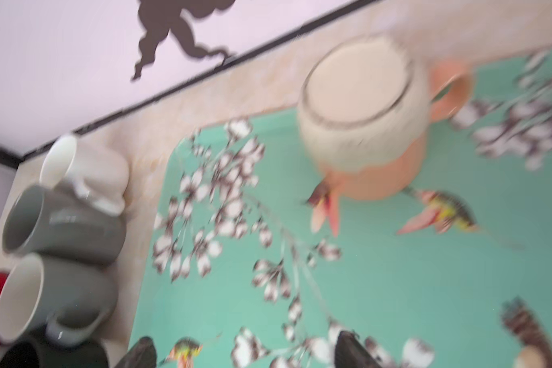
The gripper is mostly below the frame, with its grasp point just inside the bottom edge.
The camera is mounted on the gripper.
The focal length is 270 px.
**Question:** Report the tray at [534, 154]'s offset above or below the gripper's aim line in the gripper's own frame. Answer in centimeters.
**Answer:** Up: 2.5 centimeters.

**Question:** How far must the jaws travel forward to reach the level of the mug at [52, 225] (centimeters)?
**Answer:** ~19.4 centimeters.

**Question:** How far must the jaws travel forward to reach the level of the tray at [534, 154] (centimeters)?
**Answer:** ~13.1 centimeters.

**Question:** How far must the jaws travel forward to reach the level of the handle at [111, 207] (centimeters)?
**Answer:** ~26.0 centimeters.

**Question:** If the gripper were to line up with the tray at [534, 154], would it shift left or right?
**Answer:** Right.

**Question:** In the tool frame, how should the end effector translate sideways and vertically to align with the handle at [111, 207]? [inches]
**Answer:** Left: 7.3 inches, down: 3.5 inches.

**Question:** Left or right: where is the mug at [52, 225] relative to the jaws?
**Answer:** Left.

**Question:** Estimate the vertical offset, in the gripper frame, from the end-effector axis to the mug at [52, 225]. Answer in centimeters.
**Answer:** Down: 7.4 centimeters.

